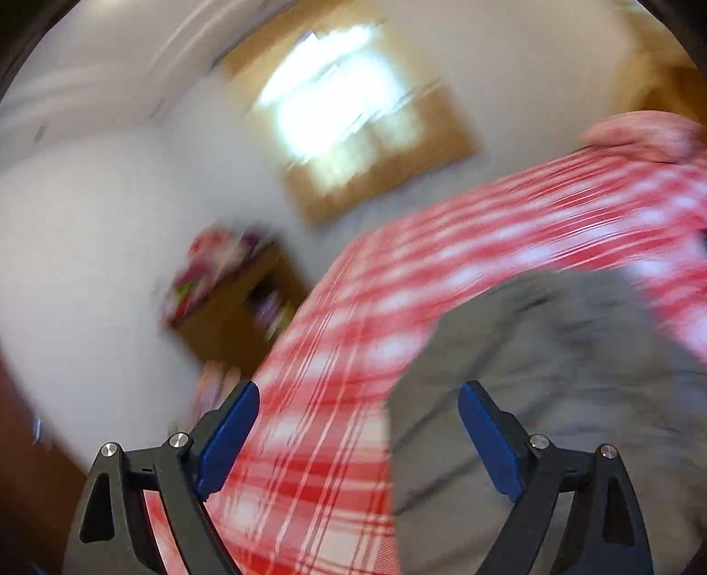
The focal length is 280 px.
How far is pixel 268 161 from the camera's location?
211.3 centimetres

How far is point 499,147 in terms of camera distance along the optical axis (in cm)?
164.6

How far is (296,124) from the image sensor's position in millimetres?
1885

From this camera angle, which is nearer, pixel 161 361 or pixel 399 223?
pixel 399 223

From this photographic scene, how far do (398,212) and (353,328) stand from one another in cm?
168.3

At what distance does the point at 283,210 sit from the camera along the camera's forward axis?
2295 millimetres

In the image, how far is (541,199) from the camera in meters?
0.68

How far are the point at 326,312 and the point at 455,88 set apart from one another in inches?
73.11

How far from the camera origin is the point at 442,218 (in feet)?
3.26

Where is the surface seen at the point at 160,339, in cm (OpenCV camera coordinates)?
(-138.3, 35.1, 161.8)

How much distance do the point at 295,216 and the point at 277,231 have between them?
0.23 meters

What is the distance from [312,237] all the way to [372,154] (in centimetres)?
87.2

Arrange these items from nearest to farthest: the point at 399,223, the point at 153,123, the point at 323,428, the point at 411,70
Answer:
the point at 323,428 → the point at 399,223 → the point at 411,70 → the point at 153,123

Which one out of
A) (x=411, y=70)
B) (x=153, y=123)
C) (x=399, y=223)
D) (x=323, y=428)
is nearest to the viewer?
(x=323, y=428)

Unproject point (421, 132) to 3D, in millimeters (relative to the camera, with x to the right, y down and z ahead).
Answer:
(480, -1119, 1729)

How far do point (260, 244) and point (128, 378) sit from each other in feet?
4.82

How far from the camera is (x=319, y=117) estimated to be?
71.93 inches

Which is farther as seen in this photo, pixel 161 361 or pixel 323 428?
pixel 161 361

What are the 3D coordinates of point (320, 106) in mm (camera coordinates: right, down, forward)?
(-254, -1380, 1782)

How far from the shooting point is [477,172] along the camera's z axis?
1795mm

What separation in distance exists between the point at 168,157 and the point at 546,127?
3300 mm

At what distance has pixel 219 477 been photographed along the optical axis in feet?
0.20
